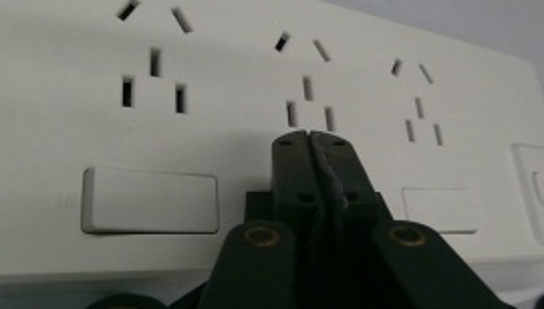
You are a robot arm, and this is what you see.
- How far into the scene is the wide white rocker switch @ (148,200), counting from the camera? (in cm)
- 9.9 cm
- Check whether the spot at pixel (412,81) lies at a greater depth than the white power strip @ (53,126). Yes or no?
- Yes
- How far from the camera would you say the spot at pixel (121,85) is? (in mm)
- 106 mm
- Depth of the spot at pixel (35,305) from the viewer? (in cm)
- 10.5 cm
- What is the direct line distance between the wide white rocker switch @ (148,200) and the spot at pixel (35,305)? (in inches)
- 1.6 in
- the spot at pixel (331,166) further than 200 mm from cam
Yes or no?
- No
